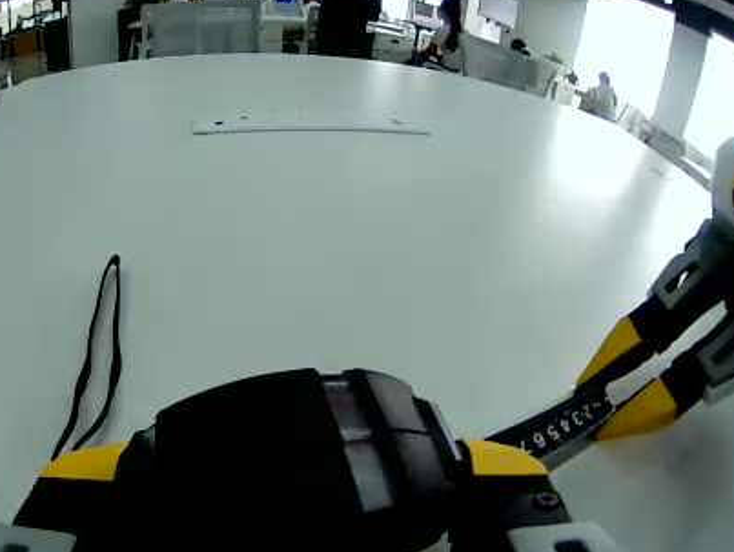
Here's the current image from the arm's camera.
(1) Hey, which is nearer the camera, the black rounded tape measure case at <270, 531> or the surface at <394, 294>?
Solution: The black rounded tape measure case at <270, 531>.
(2) How far is it from the black rounded tape measure case at <270, 531> over to the surface at <394, 294> in inches?
Solution: 6.9 in.
(3) Which object, the surface at <161, 15> or the surface at <538, 458>, has more distance to the camera?
Solution: The surface at <161, 15>.
(4) If I'm looking through this camera, how far away is the surface at <279, 70> in inches?
Solution: 26.4 in.
(5) What's the 3D distance the surface at <184, 257> to the surface at <161, 15> in inches?
Solution: 60.3 in.
